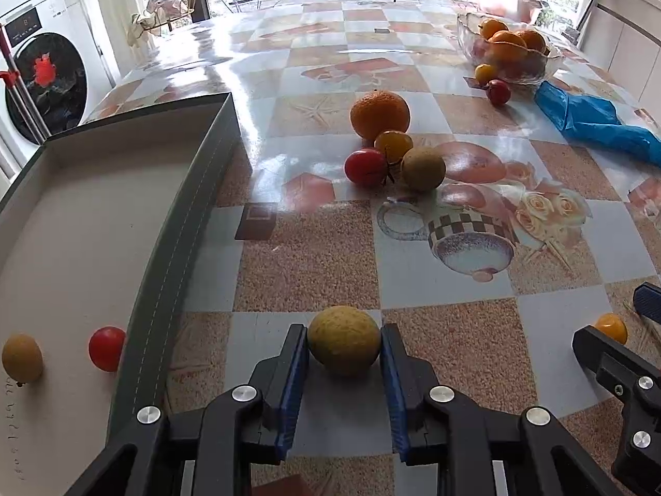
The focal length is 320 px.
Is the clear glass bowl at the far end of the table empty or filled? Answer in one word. Filled
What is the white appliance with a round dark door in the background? It looks like a front-loading washing machine.
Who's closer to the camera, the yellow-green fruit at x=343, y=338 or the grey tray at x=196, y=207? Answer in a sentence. Depth-wise, of the yellow-green fruit at x=343, y=338 and the grey tray at x=196, y=207, the nearer is the yellow-green fruit.
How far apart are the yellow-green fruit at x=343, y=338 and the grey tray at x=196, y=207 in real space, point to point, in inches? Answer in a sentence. The Euclidean distance from the yellow-green fruit at x=343, y=338 to the grey tray at x=196, y=207 measures 4.0 inches.
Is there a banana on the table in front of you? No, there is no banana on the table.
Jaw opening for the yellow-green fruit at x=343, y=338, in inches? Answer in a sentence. Side to side, the width of the yellow-green fruit at x=343, y=338 is about 1.0 inches.
